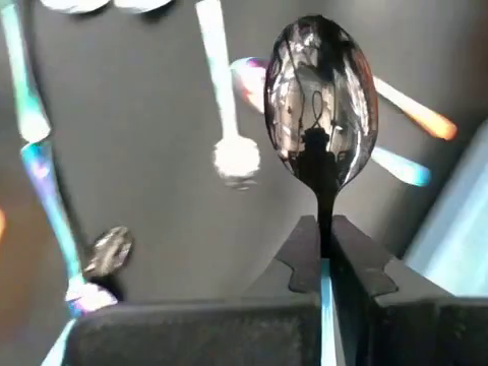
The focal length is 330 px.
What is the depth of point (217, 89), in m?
0.31
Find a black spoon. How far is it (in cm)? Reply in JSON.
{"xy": [320, 89], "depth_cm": 8.9}
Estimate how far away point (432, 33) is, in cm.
31.5
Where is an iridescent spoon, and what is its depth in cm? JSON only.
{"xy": [236, 157], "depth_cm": 31.3}
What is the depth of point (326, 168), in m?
0.09
